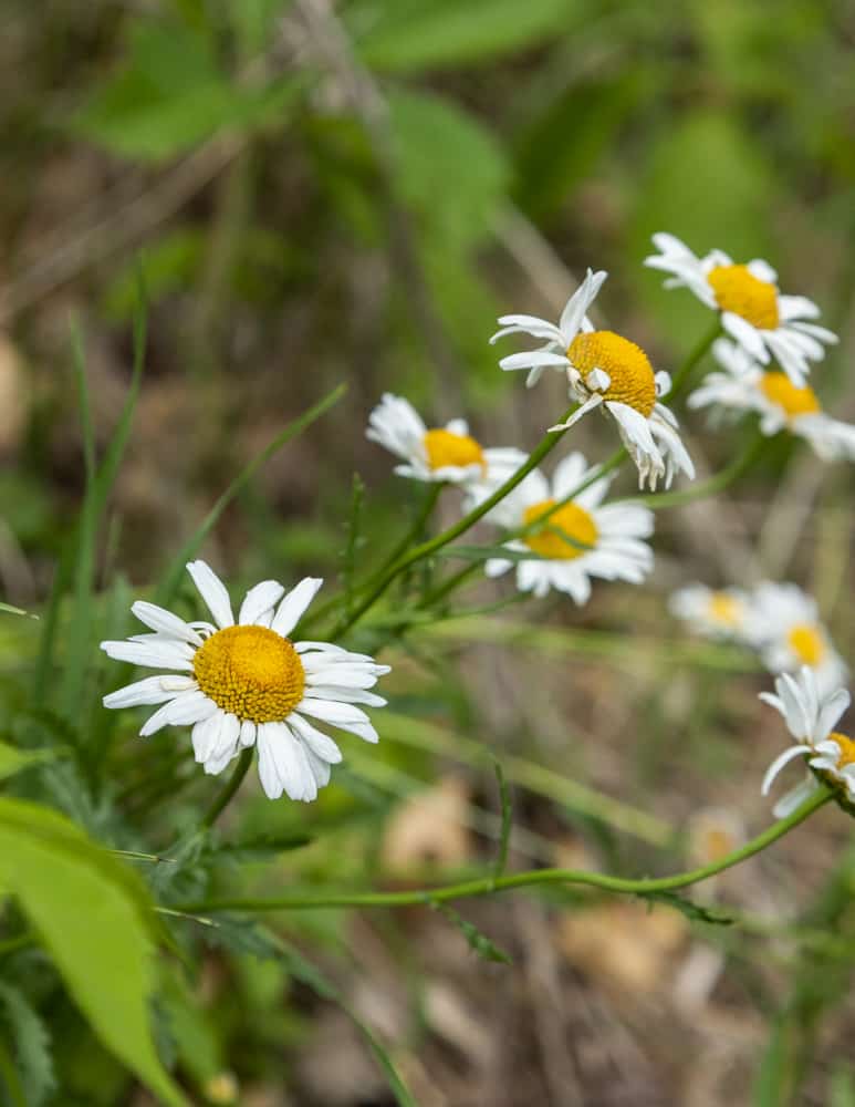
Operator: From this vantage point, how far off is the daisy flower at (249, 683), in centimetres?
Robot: approximately 25.6 cm
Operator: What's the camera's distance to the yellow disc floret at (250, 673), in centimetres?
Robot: approximately 25.6 cm
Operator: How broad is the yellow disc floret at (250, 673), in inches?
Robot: approximately 0.6 in
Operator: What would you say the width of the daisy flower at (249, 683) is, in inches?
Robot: approximately 1.6 in
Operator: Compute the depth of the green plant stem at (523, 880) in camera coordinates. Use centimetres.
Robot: approximately 27.2 cm
